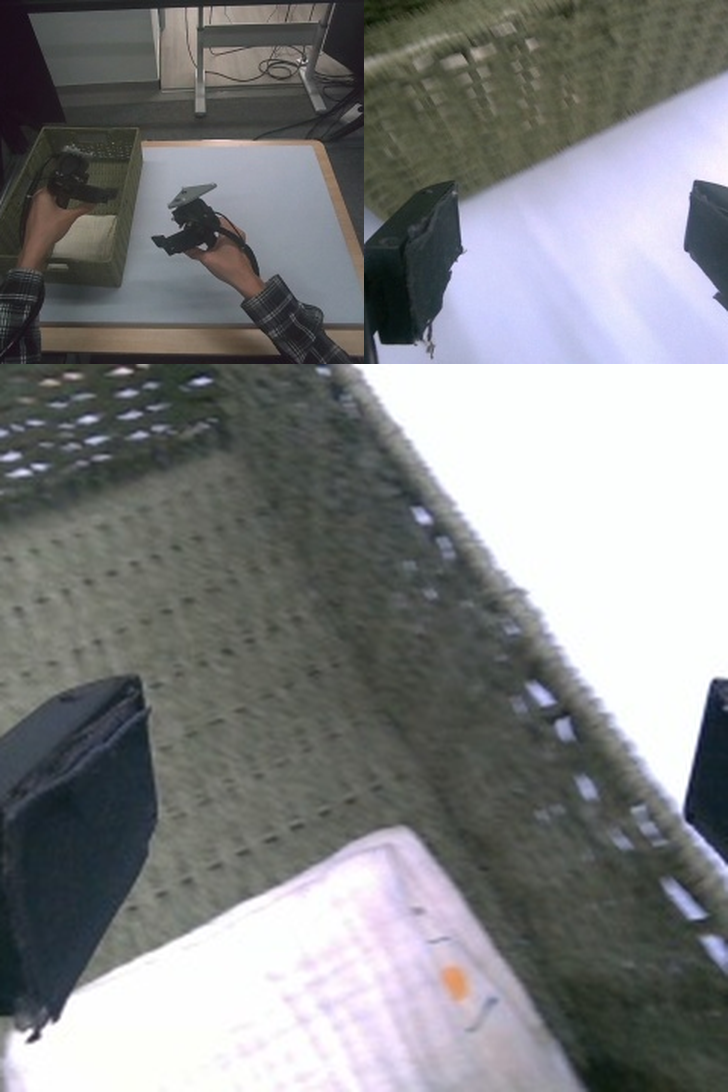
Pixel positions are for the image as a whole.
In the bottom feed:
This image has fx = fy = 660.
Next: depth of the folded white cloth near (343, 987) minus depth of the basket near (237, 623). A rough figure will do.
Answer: about -64 mm
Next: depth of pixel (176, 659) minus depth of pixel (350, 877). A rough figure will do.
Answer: about 42 mm
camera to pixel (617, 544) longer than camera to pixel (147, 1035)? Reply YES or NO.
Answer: YES
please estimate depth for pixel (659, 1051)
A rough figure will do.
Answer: about 166 mm
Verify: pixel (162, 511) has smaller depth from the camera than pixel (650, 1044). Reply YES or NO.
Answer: NO
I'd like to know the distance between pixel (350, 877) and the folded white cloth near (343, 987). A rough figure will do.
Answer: about 34 mm
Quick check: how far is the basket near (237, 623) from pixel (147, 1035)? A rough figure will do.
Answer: about 152 mm
